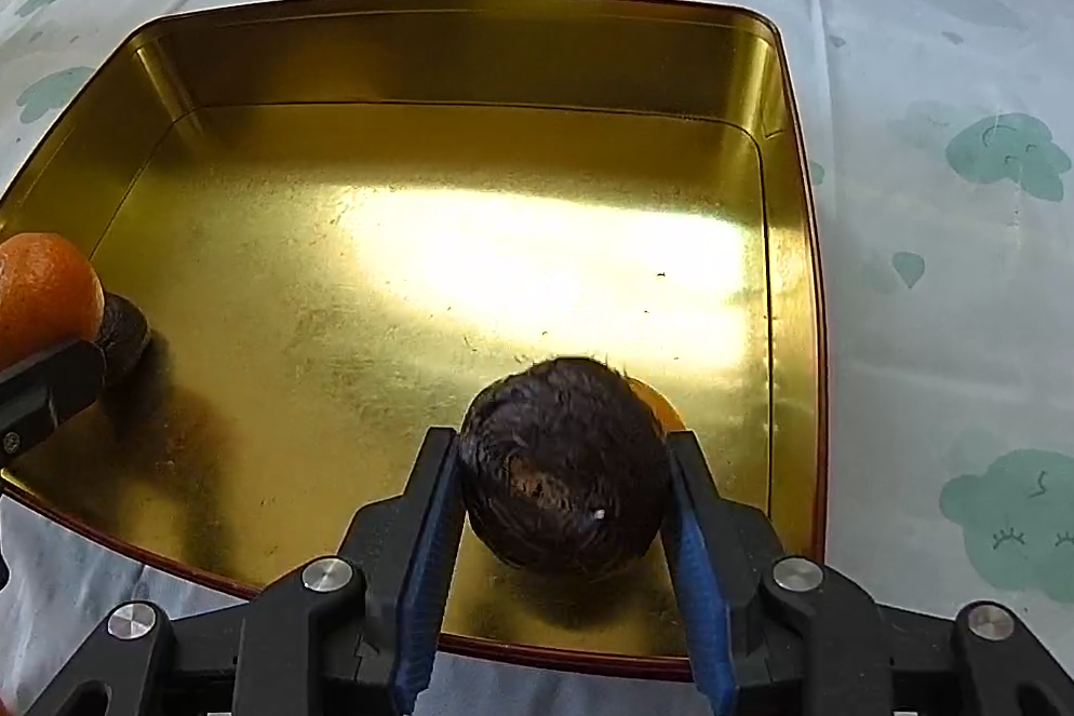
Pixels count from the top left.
measured depth of the gold metal tray at [356, 212] - 21 cm
depth of the wrinkly dark fruit at [565, 464] - 10 cm
the wrinkly dark fruit at [565, 464]_width - 3 cm
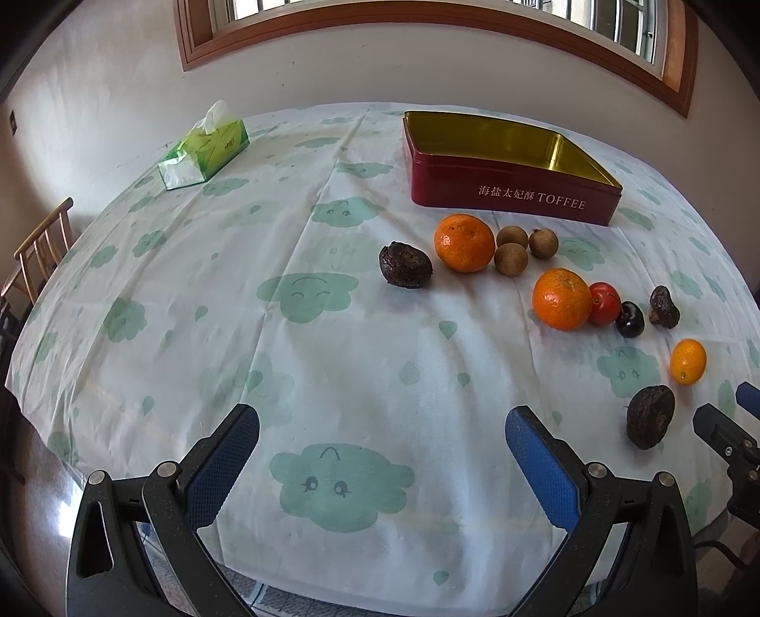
measured depth of the green tissue pack at [217, 138] - 32 cm
depth of the dark wrinkled fruit at [404, 266] - 17 cm
the dark wrinkled fruit at [404, 266]_width - 4 cm
